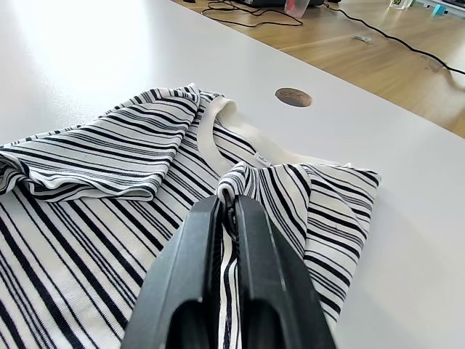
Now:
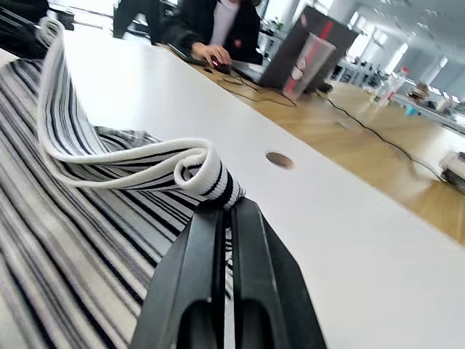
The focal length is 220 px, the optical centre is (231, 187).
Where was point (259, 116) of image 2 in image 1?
[260, 46]
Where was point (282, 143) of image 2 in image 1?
[294, 75]
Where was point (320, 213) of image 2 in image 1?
[352, 153]
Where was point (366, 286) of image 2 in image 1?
[417, 231]
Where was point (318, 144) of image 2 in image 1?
[337, 67]
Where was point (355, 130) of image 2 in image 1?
[378, 43]
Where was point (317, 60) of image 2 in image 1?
out of view
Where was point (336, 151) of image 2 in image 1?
[359, 73]
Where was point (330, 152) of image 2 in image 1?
[353, 75]
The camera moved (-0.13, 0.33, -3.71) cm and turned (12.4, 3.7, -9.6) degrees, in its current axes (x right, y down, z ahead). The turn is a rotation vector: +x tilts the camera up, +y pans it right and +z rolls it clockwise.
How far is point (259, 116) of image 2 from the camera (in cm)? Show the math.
Same point in image 1: (260, 46)
Lens distortion: small
Corrected for the turn = (260, 46) rotated by (-12.4, -3.7, 9.6) degrees = (260, 111)
Disparity in y = 111 - 116 = -5 px, too small to triangulate
Depth ≈ 47.6 cm
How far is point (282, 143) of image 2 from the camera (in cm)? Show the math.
Same point in image 1: (294, 75)
Lens distortion: small
Corrected for the turn = (294, 75) rotated by (-12.4, -3.7, 9.6) degrees = (287, 140)
Disparity in x = 287 - 282 = 5 px, too small to triangulate
Depth ≈ 40.3 cm
